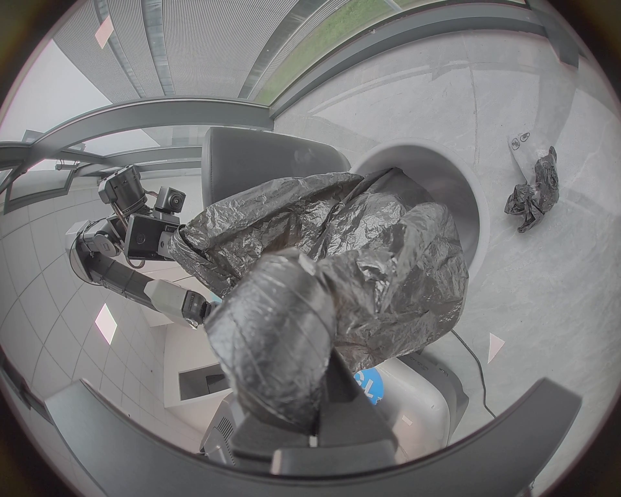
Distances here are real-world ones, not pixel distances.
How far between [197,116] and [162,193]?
41.82 inches

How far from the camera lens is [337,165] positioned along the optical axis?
1.528ft

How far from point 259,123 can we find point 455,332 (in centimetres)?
140.0

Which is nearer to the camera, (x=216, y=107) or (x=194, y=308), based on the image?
(x=194, y=308)

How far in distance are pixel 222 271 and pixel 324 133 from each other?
67.1cm

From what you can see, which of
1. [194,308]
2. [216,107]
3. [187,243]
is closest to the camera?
[187,243]

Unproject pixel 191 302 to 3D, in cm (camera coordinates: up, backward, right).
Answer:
(-13.8, -36.6, -31.2)

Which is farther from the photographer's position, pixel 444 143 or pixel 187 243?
pixel 444 143

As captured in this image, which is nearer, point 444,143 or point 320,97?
point 444,143

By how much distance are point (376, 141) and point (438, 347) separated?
0.61m

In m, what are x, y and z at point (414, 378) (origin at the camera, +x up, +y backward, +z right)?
(-0.215, -0.204, 0.172)

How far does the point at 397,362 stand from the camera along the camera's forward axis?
24.0 cm

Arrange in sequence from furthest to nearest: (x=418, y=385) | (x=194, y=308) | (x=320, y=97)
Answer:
(x=320, y=97) → (x=194, y=308) → (x=418, y=385)

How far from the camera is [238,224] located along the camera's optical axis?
15.3cm

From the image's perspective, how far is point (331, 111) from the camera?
53.4 centimetres

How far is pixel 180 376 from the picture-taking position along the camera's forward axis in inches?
123.97

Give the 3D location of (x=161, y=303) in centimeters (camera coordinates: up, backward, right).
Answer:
(-14.1, -32.8, -38.6)

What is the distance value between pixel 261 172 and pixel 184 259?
0.28 meters

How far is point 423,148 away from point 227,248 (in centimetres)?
24.2

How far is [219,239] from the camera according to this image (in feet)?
0.49

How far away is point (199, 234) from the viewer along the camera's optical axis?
0.14m

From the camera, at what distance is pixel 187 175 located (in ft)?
9.20

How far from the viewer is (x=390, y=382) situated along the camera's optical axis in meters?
0.22
